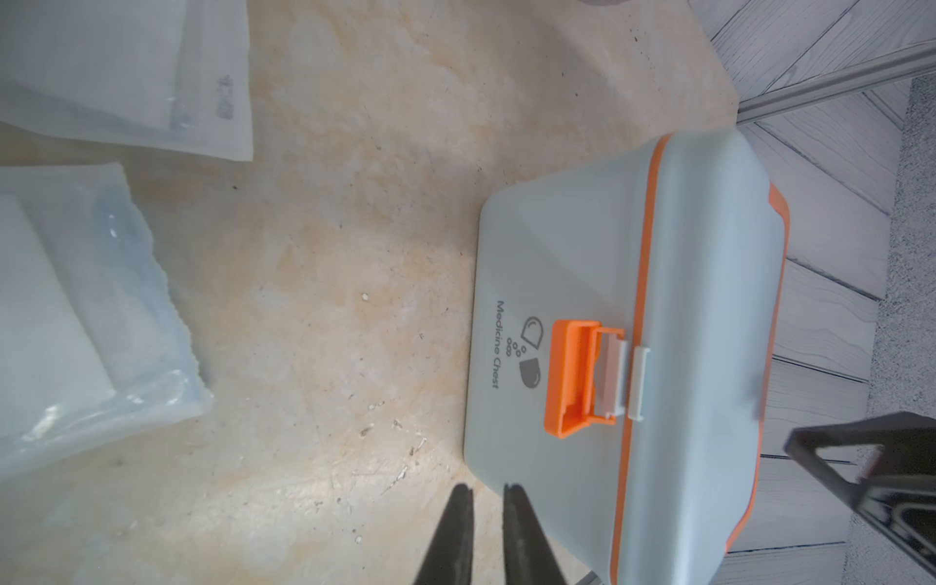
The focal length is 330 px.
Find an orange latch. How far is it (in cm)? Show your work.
Pixel: (576, 336)
Edge pixels: (579, 429), (589, 321)
Apparent size = √((589 - 579)² + (429 - 321)²) = 108 px
Physical size ≈ 4.6 cm
Distance from the camera = focal length × physical size / apparent size = 330 × 4.6 / 108 = 14.1 cm
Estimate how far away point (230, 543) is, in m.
0.163
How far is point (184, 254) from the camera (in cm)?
14.1
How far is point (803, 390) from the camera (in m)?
0.612
